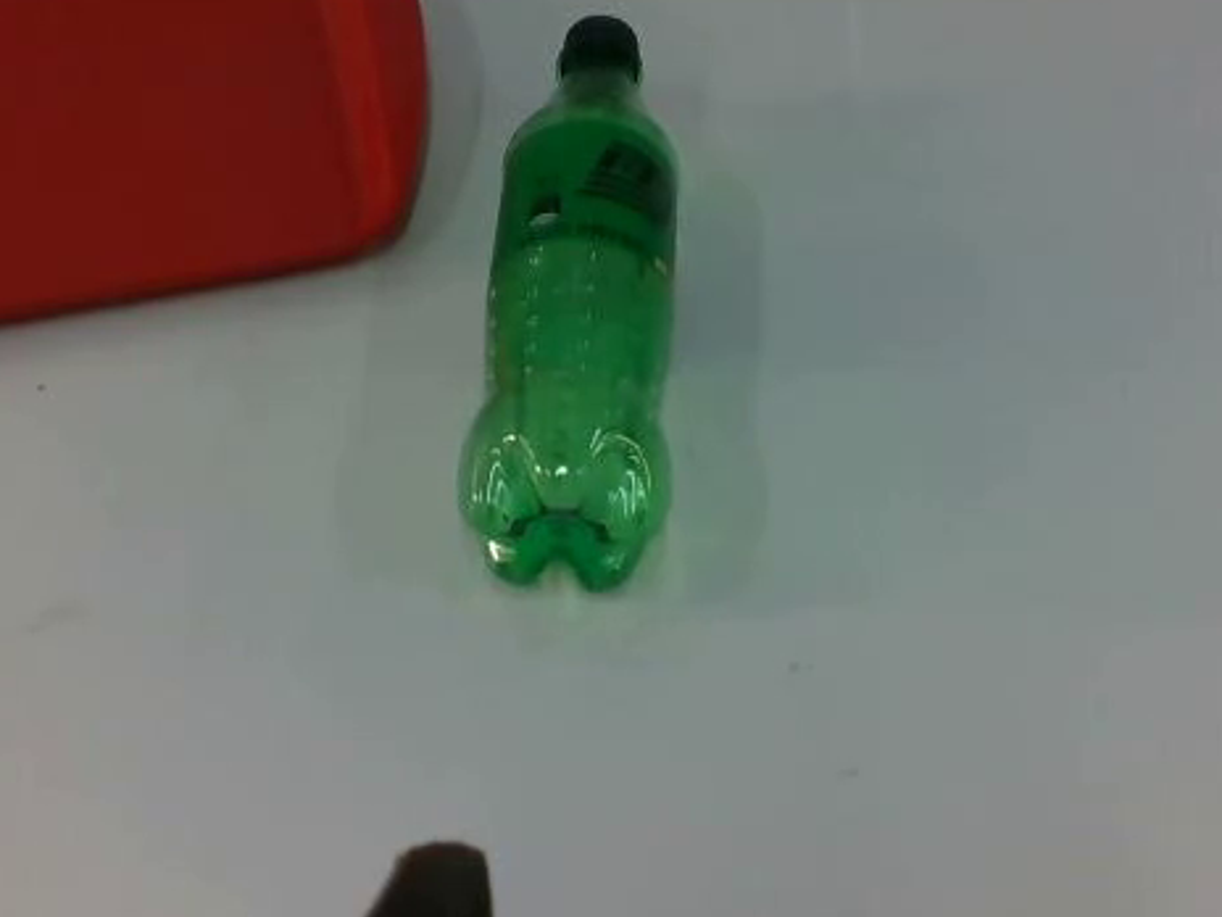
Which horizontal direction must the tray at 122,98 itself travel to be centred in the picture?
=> right
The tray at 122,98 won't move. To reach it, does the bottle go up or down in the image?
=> up
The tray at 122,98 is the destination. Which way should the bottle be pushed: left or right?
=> left
